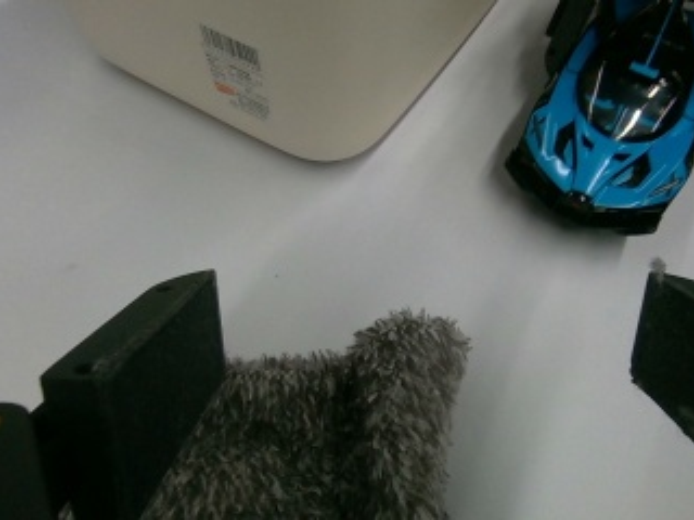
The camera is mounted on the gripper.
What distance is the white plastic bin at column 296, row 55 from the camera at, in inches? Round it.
6 in
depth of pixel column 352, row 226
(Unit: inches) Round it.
8 in
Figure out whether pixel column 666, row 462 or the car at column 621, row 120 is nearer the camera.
pixel column 666, row 462
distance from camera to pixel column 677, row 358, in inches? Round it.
3 in
